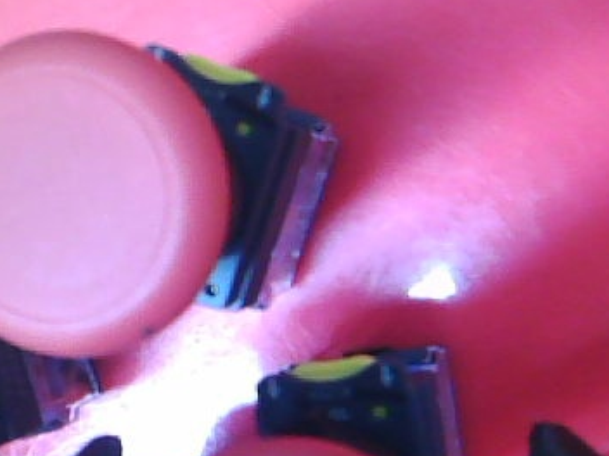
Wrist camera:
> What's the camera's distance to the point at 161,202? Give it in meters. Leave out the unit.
0.10
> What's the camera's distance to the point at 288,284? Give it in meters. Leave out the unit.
0.17
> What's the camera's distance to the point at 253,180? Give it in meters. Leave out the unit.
0.13
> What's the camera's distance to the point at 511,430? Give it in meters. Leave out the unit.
0.16
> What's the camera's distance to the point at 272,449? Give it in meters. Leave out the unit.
0.10
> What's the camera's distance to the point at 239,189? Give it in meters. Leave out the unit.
0.13
